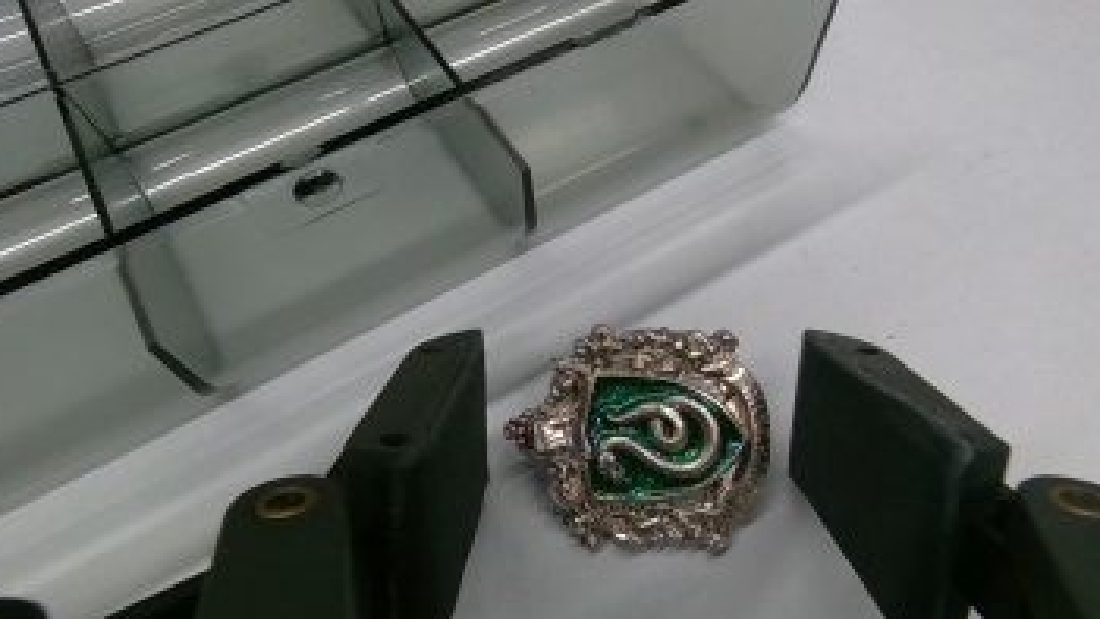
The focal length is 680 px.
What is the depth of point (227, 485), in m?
0.110
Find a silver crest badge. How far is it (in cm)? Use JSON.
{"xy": [645, 435], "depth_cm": 10.3}
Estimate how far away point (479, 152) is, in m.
0.095
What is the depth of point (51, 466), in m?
0.104
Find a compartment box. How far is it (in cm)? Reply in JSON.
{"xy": [243, 202], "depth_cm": 8.1}
